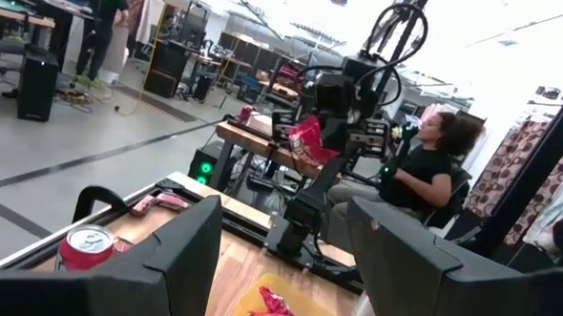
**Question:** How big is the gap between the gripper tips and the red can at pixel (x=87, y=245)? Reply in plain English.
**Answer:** The straight-line distance between the gripper tips and the red can at pixel (x=87, y=245) is 37.0 centimetres.

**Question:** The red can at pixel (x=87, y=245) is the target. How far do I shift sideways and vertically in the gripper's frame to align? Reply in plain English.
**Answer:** The in-plane displacement from the gripper axis to the red can at pixel (x=87, y=245) amounts to 22.8 centimetres left and 18.0 centimetres down.

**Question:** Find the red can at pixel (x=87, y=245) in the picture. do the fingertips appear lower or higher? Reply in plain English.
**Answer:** The fingertips are higher in the picture.

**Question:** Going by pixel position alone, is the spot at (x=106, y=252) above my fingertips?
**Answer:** No.

